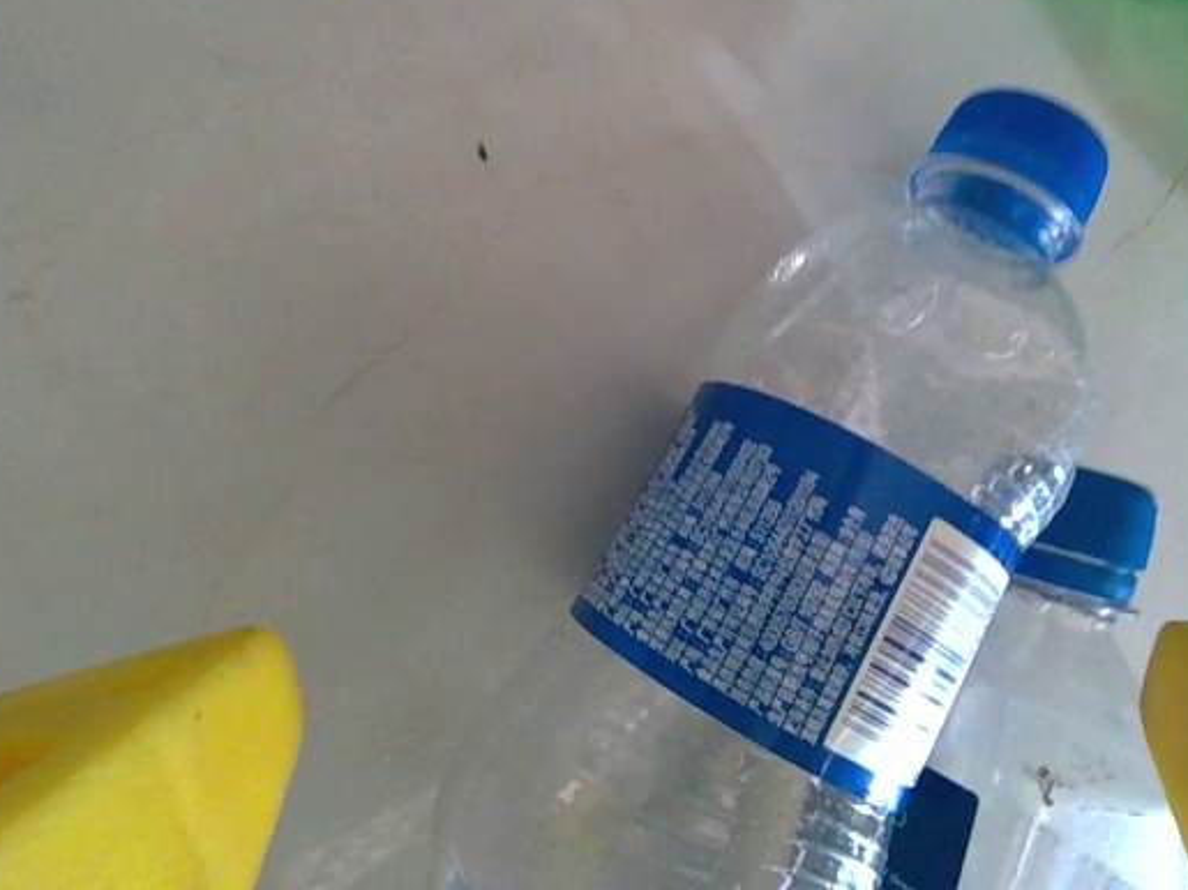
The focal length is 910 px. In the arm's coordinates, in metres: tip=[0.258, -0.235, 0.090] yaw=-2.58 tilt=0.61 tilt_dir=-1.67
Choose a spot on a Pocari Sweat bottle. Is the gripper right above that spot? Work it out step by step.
Pocari Sweat bottle: at (727, 722)
Spot straight below the gripper: (628, 598)
Gap right in the image ≈ 0.009 m
Gap up in the image ≈ -0.014 m
Image right, in the arm's axes = (cos(yaw), sin(yaw)) = (cos(-2.58), sin(-2.58)) = (-0.846, -0.533)
Image up, in the arm's axes = (-sin(yaw), cos(yaw)) = (0.533, -0.846)
Move = gap right · image right + gap up · image up = 0.009 · (-0.846, -0.533) + (-0.014) · (0.533, -0.846) = (-0.015, 0.007) m
Target = tip + move = (0.258, -0.235) + (-0.015, 0.007) = (0.243, -0.228) m
Length of the move = √((-0.015)² + 0.007²) = 0.017 m
Lined up (within 0.02 m)? 0.017 < 0.02, so yes
